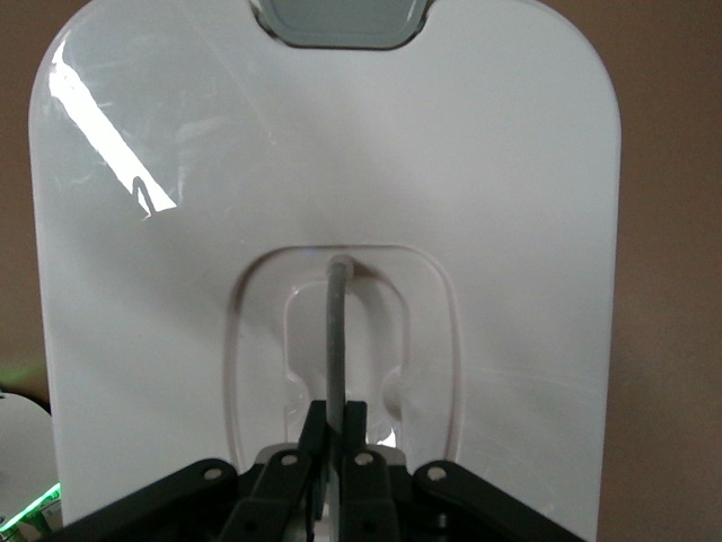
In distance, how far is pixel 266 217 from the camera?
16.4cm

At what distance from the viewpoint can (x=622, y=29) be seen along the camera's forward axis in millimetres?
317

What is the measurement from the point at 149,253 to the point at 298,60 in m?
0.089

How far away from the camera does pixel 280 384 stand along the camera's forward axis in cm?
17.7

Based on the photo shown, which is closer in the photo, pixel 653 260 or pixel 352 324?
pixel 352 324

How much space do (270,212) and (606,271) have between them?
0.134 meters

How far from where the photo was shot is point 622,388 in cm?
39.3

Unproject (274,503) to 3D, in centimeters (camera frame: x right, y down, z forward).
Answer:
(-1.9, 4.8, 9.3)

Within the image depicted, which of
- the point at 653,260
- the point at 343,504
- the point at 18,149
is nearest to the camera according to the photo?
the point at 343,504

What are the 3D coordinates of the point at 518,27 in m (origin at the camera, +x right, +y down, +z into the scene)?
(0.056, -0.090, 0.158)

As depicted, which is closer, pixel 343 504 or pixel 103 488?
pixel 343 504

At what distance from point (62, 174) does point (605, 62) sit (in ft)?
1.171

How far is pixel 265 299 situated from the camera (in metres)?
0.172

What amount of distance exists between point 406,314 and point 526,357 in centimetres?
5.2

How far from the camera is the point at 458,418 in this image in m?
0.181

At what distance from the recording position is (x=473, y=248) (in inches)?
6.69

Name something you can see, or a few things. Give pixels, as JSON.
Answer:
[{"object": "clear handle", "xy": [334, 340]}]

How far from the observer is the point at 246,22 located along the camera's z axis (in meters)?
0.153
